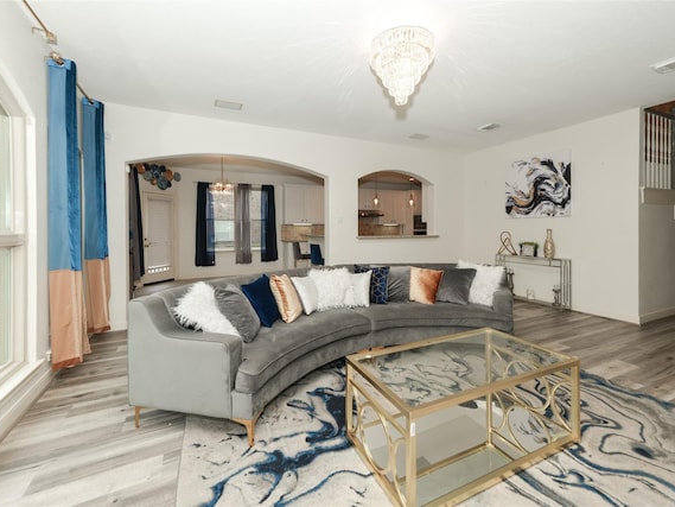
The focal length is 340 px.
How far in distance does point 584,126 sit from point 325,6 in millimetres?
4149

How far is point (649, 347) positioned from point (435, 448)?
2990mm

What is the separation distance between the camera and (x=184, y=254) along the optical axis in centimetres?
801

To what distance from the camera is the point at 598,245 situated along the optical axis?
4.52m

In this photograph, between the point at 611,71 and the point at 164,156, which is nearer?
the point at 611,71

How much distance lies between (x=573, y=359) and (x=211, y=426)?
212 cm

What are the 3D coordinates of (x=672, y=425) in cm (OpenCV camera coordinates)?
(201, 103, 204)

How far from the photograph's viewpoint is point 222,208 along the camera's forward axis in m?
8.33

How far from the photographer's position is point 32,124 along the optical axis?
2334 mm

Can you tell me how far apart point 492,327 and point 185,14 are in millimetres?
3564

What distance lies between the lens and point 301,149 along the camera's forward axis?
4906 mm

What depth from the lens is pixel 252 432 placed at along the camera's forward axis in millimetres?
1864

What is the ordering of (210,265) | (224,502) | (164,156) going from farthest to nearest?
(210,265)
(164,156)
(224,502)

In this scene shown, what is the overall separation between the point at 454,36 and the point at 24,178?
3.26 meters

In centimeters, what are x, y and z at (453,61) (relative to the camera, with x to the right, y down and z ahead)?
(100, -165, 290)

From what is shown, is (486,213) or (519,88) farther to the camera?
(486,213)

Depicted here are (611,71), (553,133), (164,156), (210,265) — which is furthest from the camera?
(210,265)

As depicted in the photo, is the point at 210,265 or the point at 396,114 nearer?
the point at 396,114

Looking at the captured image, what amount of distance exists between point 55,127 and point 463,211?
5.99 m

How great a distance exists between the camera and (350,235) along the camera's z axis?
5358mm

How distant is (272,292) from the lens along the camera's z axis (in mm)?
2809

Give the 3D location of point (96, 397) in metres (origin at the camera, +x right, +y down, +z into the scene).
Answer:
(-1.71, 1.02, 2.38)

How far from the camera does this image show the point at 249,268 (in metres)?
8.60
